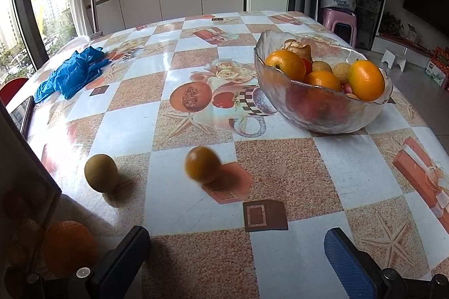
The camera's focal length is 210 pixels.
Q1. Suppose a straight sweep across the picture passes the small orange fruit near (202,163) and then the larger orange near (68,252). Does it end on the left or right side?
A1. left

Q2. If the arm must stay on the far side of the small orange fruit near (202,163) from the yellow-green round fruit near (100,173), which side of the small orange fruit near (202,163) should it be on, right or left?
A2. right

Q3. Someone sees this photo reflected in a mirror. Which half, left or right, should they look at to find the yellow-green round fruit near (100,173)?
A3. right

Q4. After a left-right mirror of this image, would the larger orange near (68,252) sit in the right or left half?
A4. right

